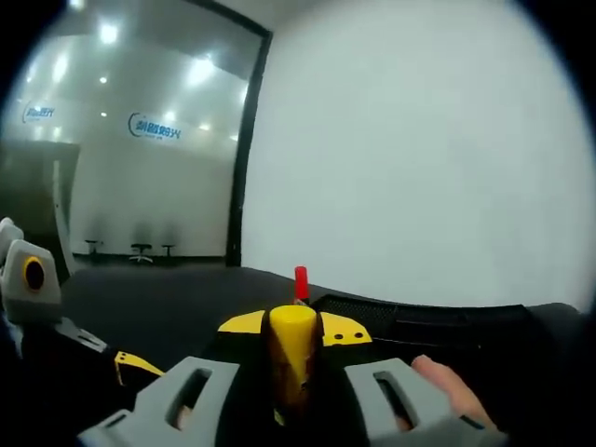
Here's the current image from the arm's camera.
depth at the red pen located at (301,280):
15.5 cm
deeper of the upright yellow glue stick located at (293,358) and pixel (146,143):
Pixel (146,143)
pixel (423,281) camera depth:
38.1 cm
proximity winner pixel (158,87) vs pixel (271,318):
Pixel (271,318)
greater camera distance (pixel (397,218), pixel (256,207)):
Pixel (256,207)
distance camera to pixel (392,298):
42.4 cm
